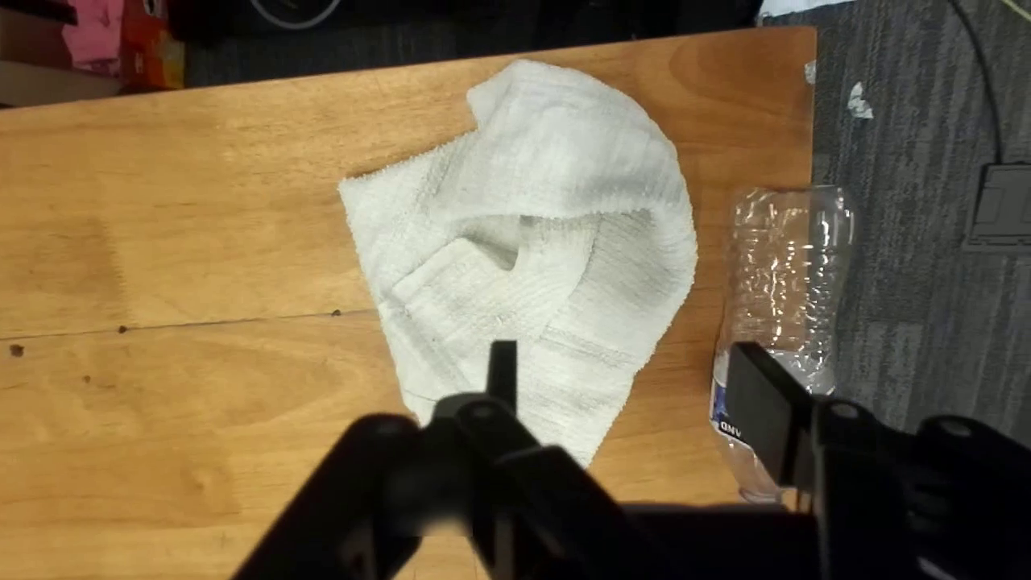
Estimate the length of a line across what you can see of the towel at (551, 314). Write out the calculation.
Physical size ~ 23.8 cm
Edges: (478, 84), (596, 453)
Apparent size = sqrt((596 - 478)**2 + (453 - 84)**2) = 387 px
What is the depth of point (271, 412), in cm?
40.4
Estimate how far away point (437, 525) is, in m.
0.12
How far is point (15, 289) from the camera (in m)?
0.38
